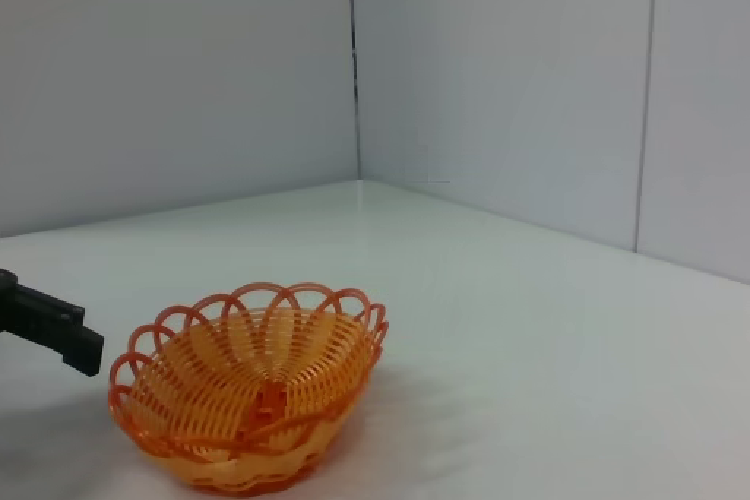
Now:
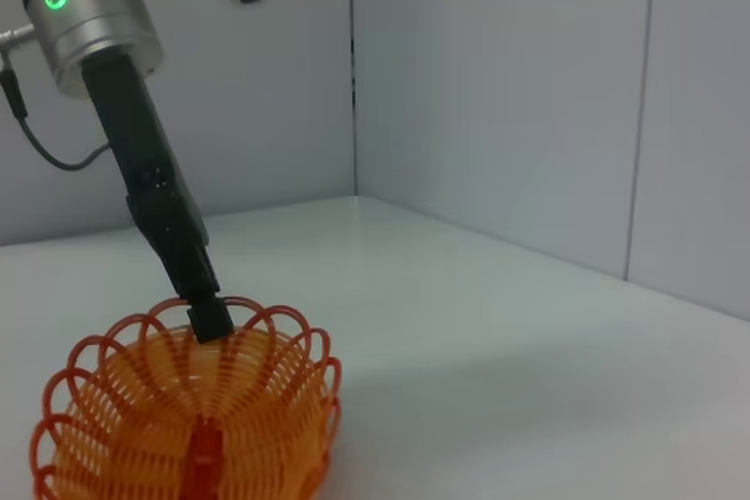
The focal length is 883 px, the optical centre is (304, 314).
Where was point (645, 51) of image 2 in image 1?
[650, 24]
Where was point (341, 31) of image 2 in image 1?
[342, 15]
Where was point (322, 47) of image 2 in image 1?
[323, 31]
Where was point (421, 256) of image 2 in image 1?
[430, 235]
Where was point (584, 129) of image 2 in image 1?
[590, 104]
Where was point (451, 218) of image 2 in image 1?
[456, 198]
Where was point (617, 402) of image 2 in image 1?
[634, 368]
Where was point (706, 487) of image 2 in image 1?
[728, 444]
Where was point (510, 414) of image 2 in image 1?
[530, 382]
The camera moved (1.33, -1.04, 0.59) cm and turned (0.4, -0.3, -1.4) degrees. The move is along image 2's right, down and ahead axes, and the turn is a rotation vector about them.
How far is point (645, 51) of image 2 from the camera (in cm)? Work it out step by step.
In image 1: (650, 24)
Lens distortion: small
With the camera's turn undone = (650, 24) rotated by (-0.4, 0.3, 1.4) degrees = (661, 39)
Shift in x = 661 - 645 = 16 px
Pixels from centre = 661 - 304 = 357 px
Depth = (focal length × move right - pixels from centre × move ahead) / shift = (883 × 1.33 - 357 × 0.59) / 16 = (1174.39 - 210.63) / 16 = 963.76 / 16 = 60.2 cm
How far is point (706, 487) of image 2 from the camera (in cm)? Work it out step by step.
In image 1: (728, 444)
Lens distortion: small
With the camera's turn undone = (728, 444) rotated by (-0.4, 0.3, 1.4) degrees = (731, 461)
Shift in y = 461 - 487 = -26 px
Pixels from centre = 461 - 314 = 147 px
Depth = (focal length × move down - pixels from centre × move ahead) / shift = (883 × (-1.04) - 147 × 0.59) / (-26) = (-918.32 - 86.73) / (-26) = -1005.05 / (-26) = 38.7 cm
